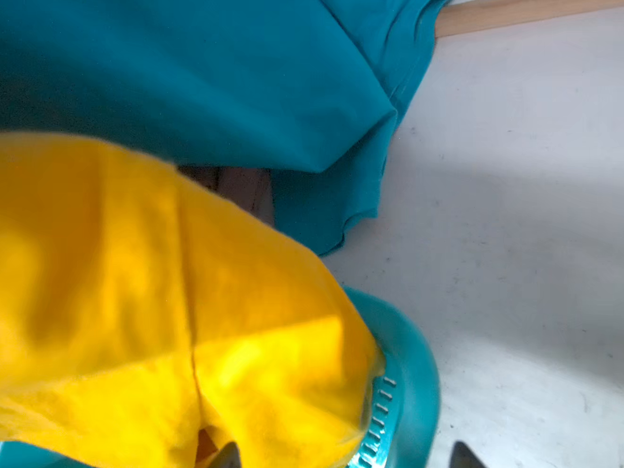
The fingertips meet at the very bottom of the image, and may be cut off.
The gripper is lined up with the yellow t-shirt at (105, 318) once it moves 62 millimetres left and 42 millimetres up.
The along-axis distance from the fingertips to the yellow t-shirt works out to 6 millimetres.
